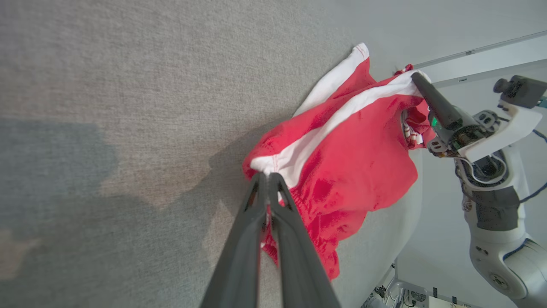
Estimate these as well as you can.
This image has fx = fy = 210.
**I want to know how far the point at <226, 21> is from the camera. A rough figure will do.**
roughly 168 mm

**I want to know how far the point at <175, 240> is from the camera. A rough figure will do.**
roughly 129 mm

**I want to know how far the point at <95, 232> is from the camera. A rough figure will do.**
roughly 101 mm

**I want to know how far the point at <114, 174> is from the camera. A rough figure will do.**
roughly 108 mm

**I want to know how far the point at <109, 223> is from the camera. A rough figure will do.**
roughly 105 mm

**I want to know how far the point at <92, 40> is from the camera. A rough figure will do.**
roughly 105 mm

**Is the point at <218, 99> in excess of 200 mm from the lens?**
no

